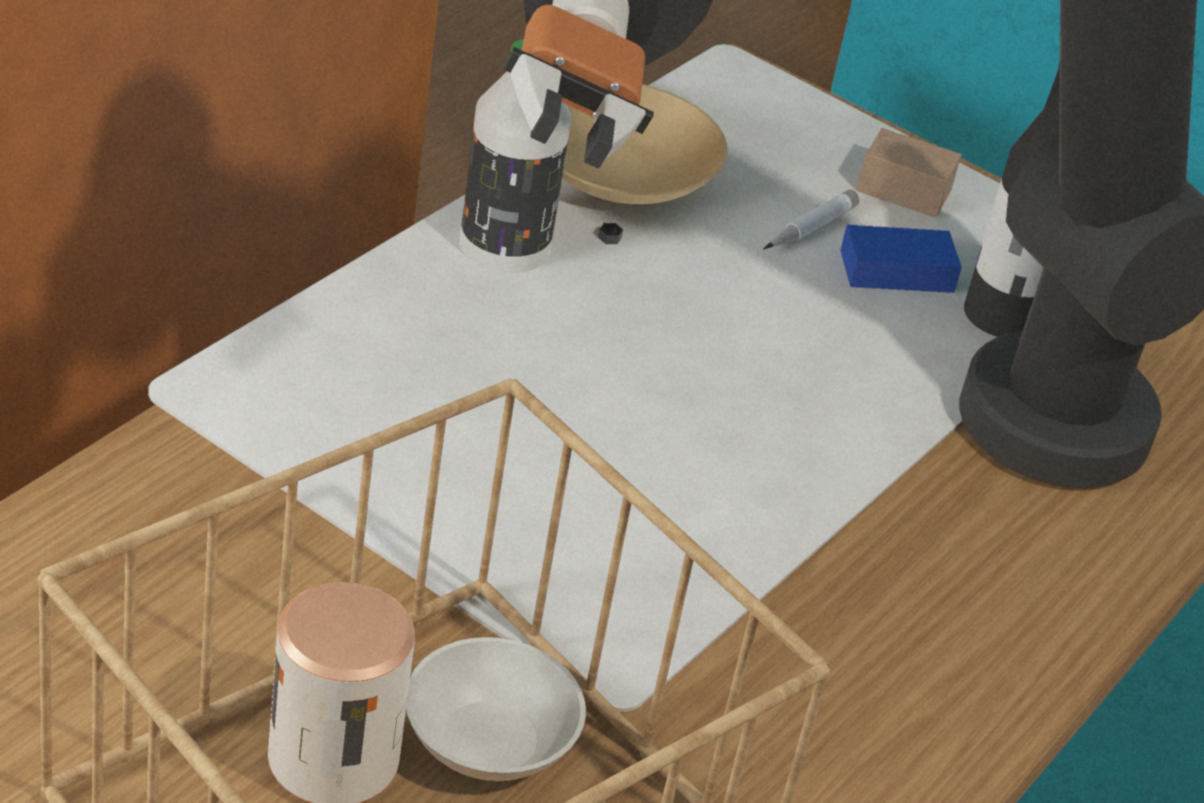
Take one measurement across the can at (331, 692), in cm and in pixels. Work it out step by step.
Real size ≈ 7.3 cm
Opposite edges: (273, 688), (407, 698)
Size in pixels = √((407 − 273)² + (698 − 688)²) = 134 px
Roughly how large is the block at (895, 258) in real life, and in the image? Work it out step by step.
Real size ≈ 8.8 cm
Opposite edges: (841, 255), (960, 262)
Size in pixels = √((960 − 841)² + (262 − 255)²) = 119 px
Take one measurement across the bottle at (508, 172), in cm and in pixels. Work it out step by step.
Real size ≈ 6.6 cm
Opposite edges: (469, 167), (561, 181)
Size in pixels = √((561 − 469)² + (181 − 167)²) = 93 px
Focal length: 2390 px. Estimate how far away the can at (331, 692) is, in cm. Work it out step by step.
Depth = focal length × real size / size in pixels = 2390 × 7.3 / 134 = 130.2 cm
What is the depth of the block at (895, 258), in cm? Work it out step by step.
Depth = focal length × real size / size in pixels = 2390 × 8.8 / 119 = 176.7 cm
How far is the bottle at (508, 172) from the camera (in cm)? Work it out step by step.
Depth = focal length × real size / size in pixels = 2390 × 6.6 / 93 = 169.6 cm
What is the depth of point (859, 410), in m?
1.672
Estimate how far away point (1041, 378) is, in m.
1.626
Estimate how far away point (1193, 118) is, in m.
2.072
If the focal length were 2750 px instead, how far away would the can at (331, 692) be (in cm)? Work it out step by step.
Depth = focal length × real size / size in pixels = 2750 × 7.3 / 134 = 149.8 cm
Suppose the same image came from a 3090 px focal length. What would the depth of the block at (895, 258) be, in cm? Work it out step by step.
Depth = focal length × real size / size in pixels = 3090 × 8.8 / 119 = 228.5 cm
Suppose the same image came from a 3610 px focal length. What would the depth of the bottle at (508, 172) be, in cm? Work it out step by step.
Depth = focal length × real size / size in pixels = 3610 × 6.6 / 93 = 256.2 cm
